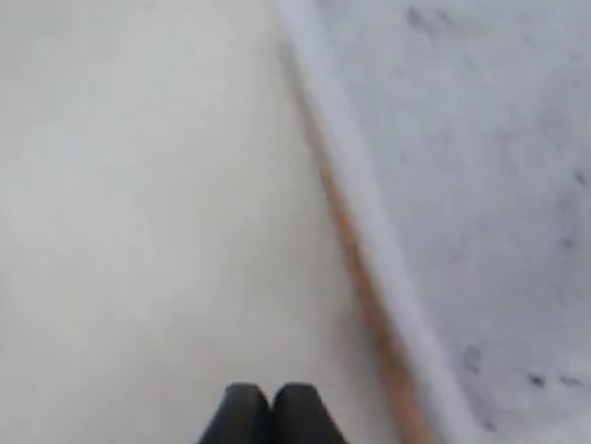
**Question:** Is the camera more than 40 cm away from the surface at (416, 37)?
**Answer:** no

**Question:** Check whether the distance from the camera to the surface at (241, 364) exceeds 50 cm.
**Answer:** no

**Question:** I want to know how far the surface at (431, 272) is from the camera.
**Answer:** The z-distance from the camera to the surface at (431, 272) is 19.6 cm.

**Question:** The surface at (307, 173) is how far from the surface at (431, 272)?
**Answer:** The actual distance between the surface at (431, 272) and the surface at (307, 173) is close to 3.7 cm.

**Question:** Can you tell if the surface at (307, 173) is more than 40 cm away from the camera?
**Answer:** no

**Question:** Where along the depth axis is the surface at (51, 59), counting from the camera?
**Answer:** The z-distance from the camera to the surface at (51, 59) is 19.1 cm.

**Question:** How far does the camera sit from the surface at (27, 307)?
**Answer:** Relative to the camera, the surface at (27, 307) sits at a depth of 19.5 cm.

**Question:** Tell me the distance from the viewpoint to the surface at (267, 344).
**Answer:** The distance from the camera to the surface at (267, 344) is 19.7 cm.

